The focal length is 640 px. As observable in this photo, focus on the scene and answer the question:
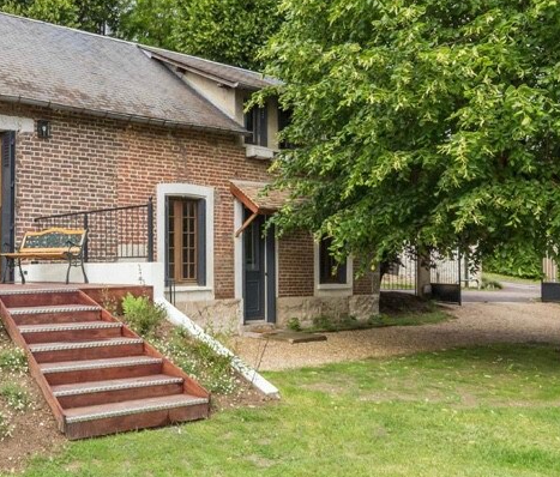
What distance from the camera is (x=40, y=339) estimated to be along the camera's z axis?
6.56 metres

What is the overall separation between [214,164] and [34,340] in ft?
21.7

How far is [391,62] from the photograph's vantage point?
8404 mm

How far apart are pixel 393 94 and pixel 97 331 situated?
15.0 feet

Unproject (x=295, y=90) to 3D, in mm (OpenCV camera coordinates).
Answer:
(251, -2386, 10412)

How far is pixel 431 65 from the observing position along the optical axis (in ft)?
26.0

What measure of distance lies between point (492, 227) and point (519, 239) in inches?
34.6

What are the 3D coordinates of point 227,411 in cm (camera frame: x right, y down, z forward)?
(-51, 168, 619)

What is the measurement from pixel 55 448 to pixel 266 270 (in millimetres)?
8616

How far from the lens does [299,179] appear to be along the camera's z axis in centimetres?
1158

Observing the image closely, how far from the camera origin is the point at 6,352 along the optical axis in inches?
241

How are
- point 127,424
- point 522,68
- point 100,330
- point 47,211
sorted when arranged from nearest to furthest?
point 127,424 → point 100,330 → point 522,68 → point 47,211

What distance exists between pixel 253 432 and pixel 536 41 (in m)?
6.23

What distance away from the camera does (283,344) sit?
1145 centimetres

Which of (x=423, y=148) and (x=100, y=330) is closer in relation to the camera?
(x=100, y=330)

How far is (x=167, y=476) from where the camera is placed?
4543 millimetres

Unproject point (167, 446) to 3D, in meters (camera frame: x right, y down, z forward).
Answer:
(-0.91, 1.67, 5.14)

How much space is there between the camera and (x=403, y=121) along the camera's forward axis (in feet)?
29.3

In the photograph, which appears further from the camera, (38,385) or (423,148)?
(423,148)

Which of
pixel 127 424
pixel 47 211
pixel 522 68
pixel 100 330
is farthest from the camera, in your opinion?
pixel 47 211

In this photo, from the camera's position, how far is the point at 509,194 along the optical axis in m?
8.02

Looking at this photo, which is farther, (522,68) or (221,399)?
(522,68)

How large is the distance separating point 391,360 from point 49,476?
6.68 m
